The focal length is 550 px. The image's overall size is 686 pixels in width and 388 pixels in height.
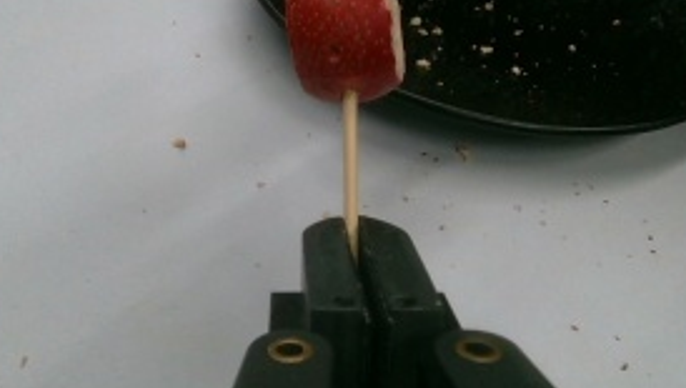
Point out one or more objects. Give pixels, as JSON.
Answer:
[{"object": "skewer", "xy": [351, 163]}]

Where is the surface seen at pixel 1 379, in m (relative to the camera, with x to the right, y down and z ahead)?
(-0.085, 0.046, 0.125)

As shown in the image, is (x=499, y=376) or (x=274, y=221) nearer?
(x=499, y=376)

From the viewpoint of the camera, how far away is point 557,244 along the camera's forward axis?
17.5 centimetres

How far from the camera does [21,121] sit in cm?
18.0

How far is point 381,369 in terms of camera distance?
7.8cm

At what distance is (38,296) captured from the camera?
0.140 m

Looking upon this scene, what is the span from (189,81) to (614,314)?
0.161 m

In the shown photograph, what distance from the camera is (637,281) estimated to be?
170 millimetres

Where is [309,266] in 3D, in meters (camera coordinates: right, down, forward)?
(-0.006, 0.012, 0.090)

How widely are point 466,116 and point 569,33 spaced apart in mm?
89

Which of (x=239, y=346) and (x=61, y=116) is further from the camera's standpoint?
(x=61, y=116)

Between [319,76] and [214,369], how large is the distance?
0.259ft

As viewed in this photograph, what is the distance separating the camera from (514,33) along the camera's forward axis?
228mm

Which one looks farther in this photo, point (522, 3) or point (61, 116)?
point (522, 3)

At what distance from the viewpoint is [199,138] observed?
184 millimetres

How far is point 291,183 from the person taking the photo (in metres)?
0.176

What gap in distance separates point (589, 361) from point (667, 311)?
0.032 m
